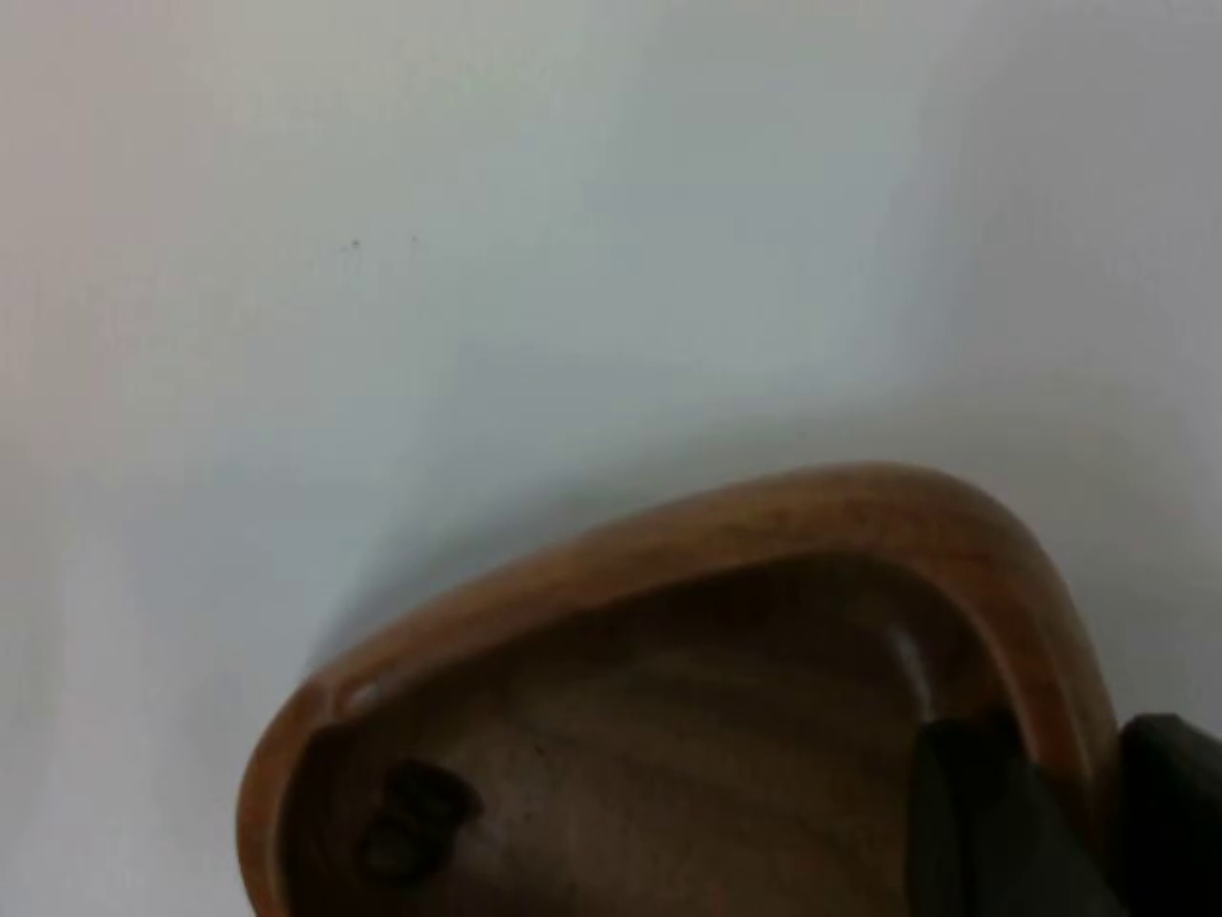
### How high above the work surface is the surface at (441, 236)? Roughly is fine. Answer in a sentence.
Its height is 0 centimetres.

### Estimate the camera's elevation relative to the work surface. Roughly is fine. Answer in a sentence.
The camera is at 15 centimetres.

